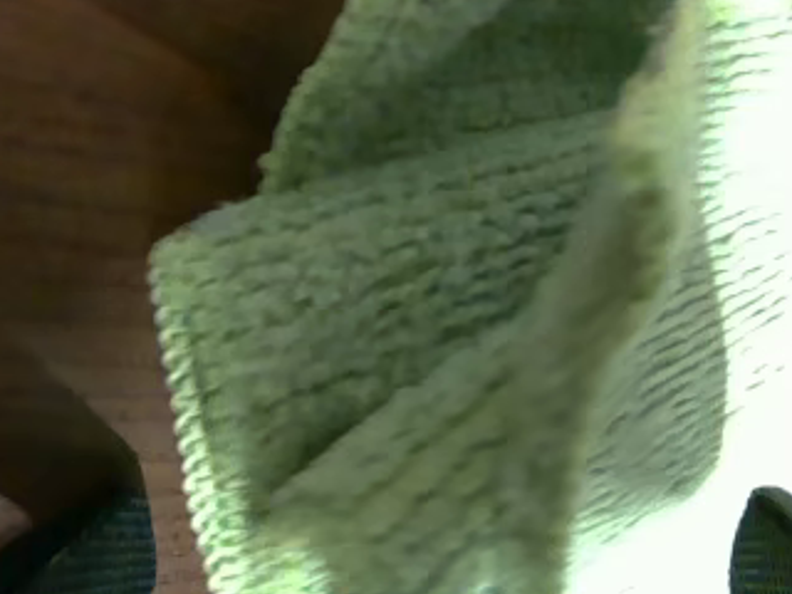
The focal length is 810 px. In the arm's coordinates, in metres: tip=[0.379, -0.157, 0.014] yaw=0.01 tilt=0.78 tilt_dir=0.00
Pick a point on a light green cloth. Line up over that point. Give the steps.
Light green cloth: pixel (530, 322)
Spot straight below the gripper: (425, 526)
Error right in the picture ≈ 0.012 m
Error up in the picture ≈ 0.024 m
Picture right, in the arm's axes = (cos(yaw), sin(yaw)) = (cos(0.01), sin(0.01)) = (1.000, 0.010)
Picture up, in the arm's axes = (-sin(yaw), cos(yaw)) = (-0.010, 1.000)
Move = error right × picture right + error up × picture up = 0.012 × (1.000, 0.010) + 0.024 × (-0.010, 1.000) = (0.012, 0.024) m
New position = tip + move = (0.379, -0.157) + (0.012, 0.024) = (0.391, -0.133) m
Distance to move = √(0.012² + 0.024²) = 0.027 m
Lined up to begin with (within 0.02 m)? 0.027 ≥ 0.02, so no
